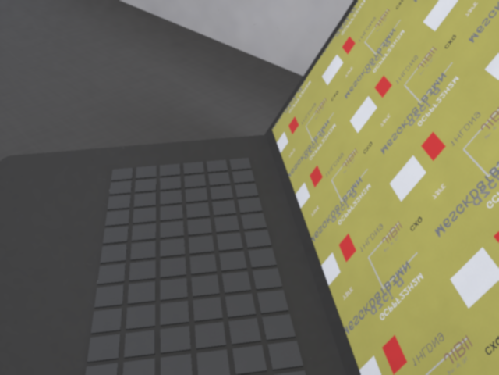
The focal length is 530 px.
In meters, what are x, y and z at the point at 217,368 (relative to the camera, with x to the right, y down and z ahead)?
(-0.016, 0.093, 0.273)

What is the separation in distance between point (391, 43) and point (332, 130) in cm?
6.9

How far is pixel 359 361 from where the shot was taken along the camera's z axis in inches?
10.41

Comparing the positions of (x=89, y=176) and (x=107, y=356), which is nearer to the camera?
(x=107, y=356)

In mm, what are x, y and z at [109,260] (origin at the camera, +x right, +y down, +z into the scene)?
(-90, 47, 341)

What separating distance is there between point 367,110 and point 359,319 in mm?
136

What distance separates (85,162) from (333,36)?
22.8cm

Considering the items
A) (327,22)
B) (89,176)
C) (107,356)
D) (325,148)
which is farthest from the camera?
(327,22)

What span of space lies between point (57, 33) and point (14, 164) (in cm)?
36.9

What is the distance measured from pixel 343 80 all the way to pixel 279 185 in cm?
9.1

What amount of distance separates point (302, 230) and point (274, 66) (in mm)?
329

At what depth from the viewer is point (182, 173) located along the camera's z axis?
425 millimetres

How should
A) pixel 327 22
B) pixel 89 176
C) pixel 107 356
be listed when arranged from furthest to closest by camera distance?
pixel 327 22, pixel 89 176, pixel 107 356

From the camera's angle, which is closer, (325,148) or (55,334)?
(55,334)

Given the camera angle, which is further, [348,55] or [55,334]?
[348,55]

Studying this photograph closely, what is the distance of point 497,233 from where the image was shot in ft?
0.724

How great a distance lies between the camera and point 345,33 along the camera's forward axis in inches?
16.08

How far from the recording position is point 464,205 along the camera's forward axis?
0.794ft

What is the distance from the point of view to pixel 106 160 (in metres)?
0.443

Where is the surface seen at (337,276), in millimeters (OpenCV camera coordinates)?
(50, 51, 305)

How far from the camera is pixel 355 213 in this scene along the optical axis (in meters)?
0.312

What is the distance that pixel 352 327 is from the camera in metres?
0.278

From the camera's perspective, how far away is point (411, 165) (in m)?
0.284
